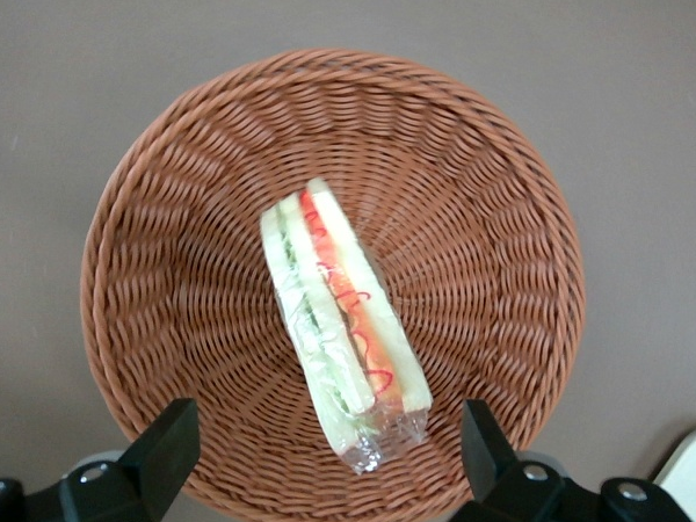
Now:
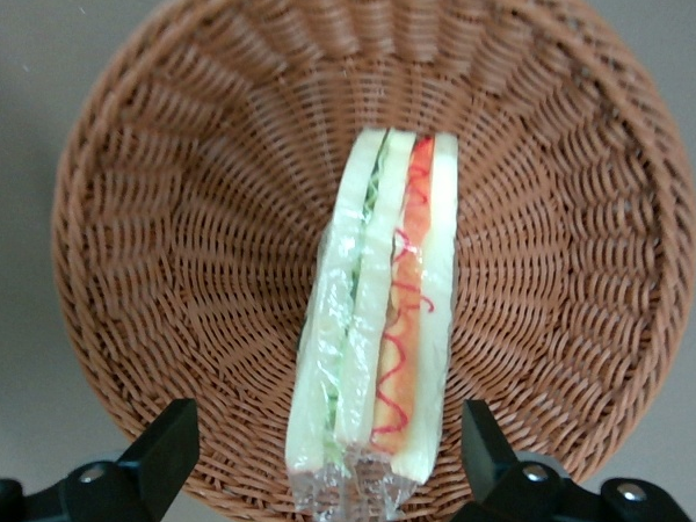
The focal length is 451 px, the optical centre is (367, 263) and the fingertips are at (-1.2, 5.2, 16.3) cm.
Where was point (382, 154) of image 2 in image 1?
[281, 222]
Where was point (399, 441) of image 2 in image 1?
[395, 390]
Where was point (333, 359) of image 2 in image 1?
[325, 370]
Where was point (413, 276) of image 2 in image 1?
[344, 284]
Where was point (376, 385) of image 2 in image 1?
[362, 368]
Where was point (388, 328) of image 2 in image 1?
[349, 329]
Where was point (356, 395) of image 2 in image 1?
[350, 382]
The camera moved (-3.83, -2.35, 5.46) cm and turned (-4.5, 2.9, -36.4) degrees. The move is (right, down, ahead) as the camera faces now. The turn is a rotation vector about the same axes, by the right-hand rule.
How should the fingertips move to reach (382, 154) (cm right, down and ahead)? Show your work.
Match in image 1: (281, 222)
Lens distortion: small
Corrected for the turn = (281, 222) rotated by (4.5, -2.9, 36.4) degrees = (311, 136)
Shift in x = 311 − 382 = -71 px
Pixels from centre = 311 − 367 = -56 px
Depth = (focal length × move right − pixels from centre × move ahead) / shift = (451 × (-3.83) − (-56) × 5.46) / (-71) = (-1727.33 − (-305.76)) / (-71) = -1421.57 / (-71) = 20.0 cm
Right of the camera = (x − centre x) × depth / focal length = (382 − 367) × 20.0 / 451 = 0.7 cm
Down from the camera = (y − centre y) × depth / focal length = (154 − 263) × 20.0 / 451 = -4.8 cm
Offset = (right, down, depth) − fingertips = (0.7, -4.8, 20.0) − (-1.2, 5.2, 16.3) = (1.9, -10.0, 3.7) cm
Would the fingertips close on that exact spot? no
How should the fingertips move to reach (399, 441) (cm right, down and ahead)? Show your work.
Match in image 1: (395, 390)
Lens distortion: small
Corrected for the turn = (395, 390) rotated by (4.5, -2.9, 36.4) degrees = (305, 340)
Shift in y = 340 − 441 = -101 px
Pixels from centre = 340 − 263 = 77 px
Depth = (focal length × move down − pixels from centre × move ahead) / shift = (451 × (-2.35) − 77 × 5.46) / (-101) = (-1059.85 − 420.42) / (-101) = -1480.27 / (-101) = 14.7 cm
Right of the camera = (x − centre x) × depth / focal length = (399 − 367) × 14.7 / 451 = 1.0 cm
Down from the camera = (y − centre y) × depth / focal length = (441 − 263) × 14.7 / 451 = 5.8 cm
Offset = (right, down, depth) − fingertips = (1.0, 5.8, 14.7) − (-1.2, 5.2, 16.3) = (2.2, 0.6, -1.6) cm
Would the fingertips close on that exact spot? maybe
